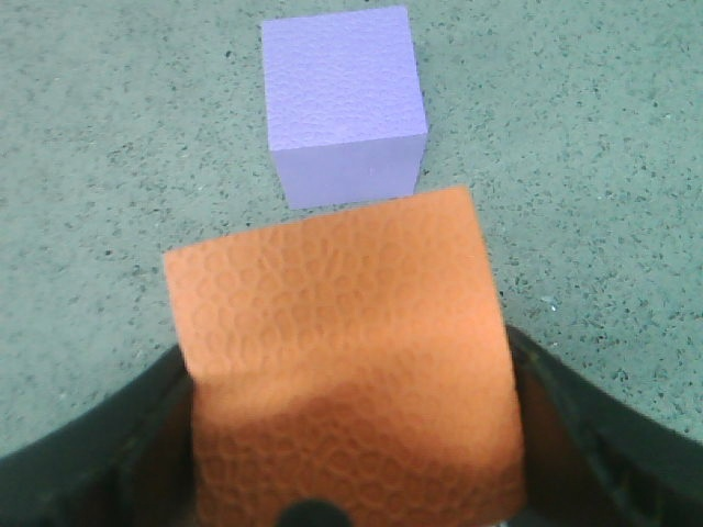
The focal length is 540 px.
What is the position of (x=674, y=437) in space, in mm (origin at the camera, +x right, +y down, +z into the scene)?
(43, 27, 73)

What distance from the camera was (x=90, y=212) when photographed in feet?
0.862

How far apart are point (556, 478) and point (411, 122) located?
0.482ft

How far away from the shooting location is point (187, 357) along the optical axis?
0.304 ft

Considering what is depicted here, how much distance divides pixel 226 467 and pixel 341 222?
4.6 centimetres

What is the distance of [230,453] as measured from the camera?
89 mm

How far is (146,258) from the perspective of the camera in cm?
25.4

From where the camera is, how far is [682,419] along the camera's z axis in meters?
0.224

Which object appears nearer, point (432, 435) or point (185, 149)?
point (432, 435)

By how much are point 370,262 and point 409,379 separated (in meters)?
0.021

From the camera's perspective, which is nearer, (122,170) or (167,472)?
(167,472)

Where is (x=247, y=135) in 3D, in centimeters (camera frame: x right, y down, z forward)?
(-5.3, -5.3, 27.4)

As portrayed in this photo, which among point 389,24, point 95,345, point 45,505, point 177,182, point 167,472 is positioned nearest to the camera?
point 45,505

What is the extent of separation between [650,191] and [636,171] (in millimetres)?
12

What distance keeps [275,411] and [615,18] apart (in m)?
0.292

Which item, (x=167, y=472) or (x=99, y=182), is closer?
(x=167, y=472)

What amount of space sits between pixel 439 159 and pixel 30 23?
0.240 meters

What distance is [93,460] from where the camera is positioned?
6.9 centimetres

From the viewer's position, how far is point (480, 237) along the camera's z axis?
100 millimetres

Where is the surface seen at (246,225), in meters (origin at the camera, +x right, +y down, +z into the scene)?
(-0.051, -0.006, 0.258)

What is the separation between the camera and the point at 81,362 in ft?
0.784

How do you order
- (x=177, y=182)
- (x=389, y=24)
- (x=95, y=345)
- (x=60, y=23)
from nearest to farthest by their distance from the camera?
(x=389, y=24) < (x=95, y=345) < (x=177, y=182) < (x=60, y=23)

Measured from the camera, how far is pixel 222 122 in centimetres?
27.8
